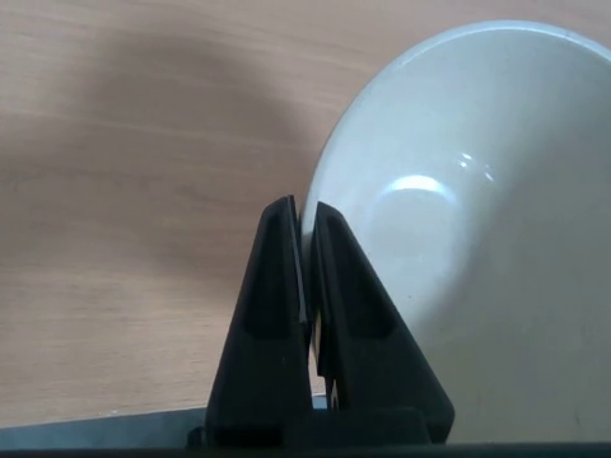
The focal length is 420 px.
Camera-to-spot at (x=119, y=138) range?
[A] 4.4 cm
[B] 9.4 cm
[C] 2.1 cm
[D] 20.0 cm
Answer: [D] 20.0 cm
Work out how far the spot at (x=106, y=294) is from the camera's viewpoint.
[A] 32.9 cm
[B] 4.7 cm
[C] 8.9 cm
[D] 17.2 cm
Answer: [D] 17.2 cm
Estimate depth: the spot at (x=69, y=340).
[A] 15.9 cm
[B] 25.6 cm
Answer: [A] 15.9 cm
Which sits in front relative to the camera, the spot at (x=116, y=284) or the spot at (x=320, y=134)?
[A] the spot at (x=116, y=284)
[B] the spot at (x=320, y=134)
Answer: [A] the spot at (x=116, y=284)
